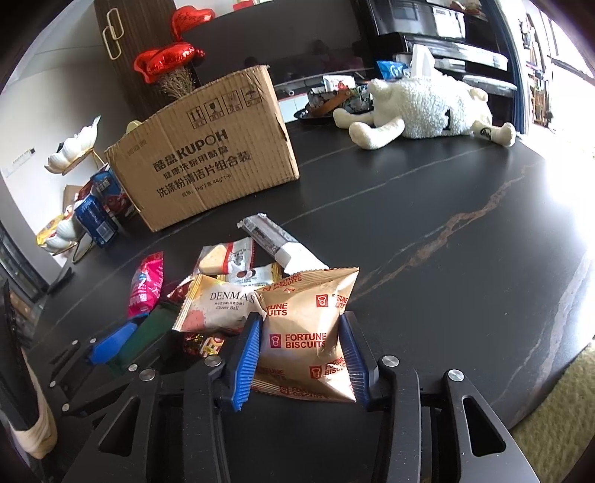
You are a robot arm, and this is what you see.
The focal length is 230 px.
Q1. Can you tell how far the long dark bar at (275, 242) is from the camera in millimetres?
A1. 188 millimetres.

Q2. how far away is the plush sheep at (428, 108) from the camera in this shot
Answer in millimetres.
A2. 255 millimetres.

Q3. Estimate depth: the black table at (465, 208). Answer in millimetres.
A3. 181 millimetres.

